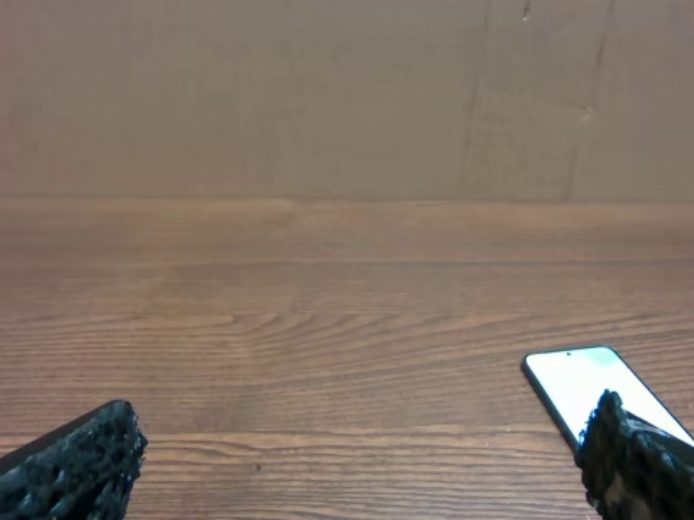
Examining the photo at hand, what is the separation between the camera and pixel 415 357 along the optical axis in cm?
36.0

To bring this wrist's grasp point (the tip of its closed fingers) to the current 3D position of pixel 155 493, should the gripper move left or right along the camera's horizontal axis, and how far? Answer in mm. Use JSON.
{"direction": "left", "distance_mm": 110}

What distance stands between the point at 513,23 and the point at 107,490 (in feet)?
1.94

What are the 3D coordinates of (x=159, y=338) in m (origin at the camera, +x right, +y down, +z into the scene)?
(-0.149, 0.063, 0.382)

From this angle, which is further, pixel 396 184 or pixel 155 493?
pixel 396 184

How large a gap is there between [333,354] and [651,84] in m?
0.52

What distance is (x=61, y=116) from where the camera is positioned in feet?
1.91

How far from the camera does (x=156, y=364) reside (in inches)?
13.98

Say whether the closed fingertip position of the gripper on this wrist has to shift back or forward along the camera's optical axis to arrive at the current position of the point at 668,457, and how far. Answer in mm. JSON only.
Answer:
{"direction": "back", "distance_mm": 25}

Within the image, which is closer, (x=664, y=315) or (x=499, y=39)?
(x=664, y=315)

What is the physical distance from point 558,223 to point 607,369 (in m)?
0.27

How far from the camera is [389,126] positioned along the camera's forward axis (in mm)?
585

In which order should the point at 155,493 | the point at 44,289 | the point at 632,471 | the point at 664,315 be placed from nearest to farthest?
the point at 632,471, the point at 155,493, the point at 664,315, the point at 44,289

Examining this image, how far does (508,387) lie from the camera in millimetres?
332

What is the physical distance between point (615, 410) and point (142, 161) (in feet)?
2.06

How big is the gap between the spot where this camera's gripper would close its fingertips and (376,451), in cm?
21.0

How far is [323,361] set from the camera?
14.02 inches

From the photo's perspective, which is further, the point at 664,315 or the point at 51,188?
the point at 51,188

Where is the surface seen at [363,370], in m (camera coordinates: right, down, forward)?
(0.013, 0.082, 0.348)

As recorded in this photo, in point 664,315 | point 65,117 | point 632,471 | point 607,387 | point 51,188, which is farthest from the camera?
point 51,188

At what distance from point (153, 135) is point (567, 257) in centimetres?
51.0

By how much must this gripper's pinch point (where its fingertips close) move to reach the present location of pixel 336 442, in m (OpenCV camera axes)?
(-0.010, 0.080, 0.198)

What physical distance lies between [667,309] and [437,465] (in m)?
0.28

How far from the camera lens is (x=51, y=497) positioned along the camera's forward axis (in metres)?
0.07

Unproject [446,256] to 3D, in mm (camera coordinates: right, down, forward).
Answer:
(106, -4, 495)

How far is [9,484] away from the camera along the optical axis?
6.5cm

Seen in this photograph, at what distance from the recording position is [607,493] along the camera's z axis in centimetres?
8.7
